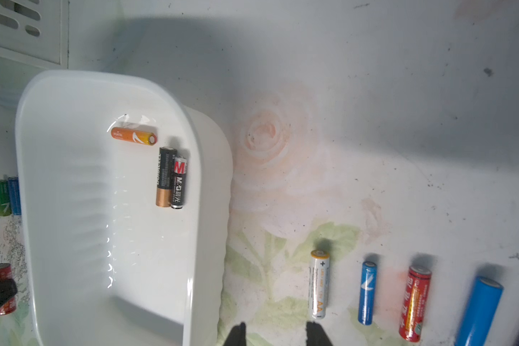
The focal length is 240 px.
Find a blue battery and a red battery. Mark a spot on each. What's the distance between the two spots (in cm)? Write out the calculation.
Blue battery: at (487, 291), depth ≈ 14.8 cm
Red battery: at (418, 274), depth ≈ 15.9 cm
Difference across the image ≈ 3.6 cm
Depth difference = 15.9 − 14.8 = 1.1 cm
Total distance = √(difference across the image² + depth difference²) = √(3.6² + 1.1²) = 3.8 cm
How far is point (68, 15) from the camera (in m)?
0.235
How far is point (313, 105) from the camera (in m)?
0.175
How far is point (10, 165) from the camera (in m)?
0.311
